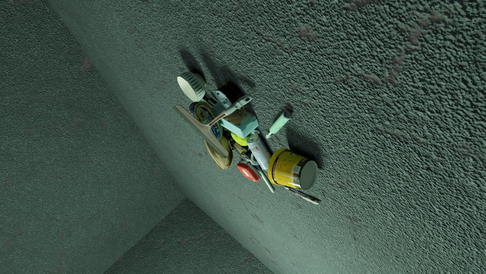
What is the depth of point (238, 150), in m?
1.40
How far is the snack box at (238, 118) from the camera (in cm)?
119.4
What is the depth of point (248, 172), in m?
1.45
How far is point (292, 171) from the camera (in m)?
1.01
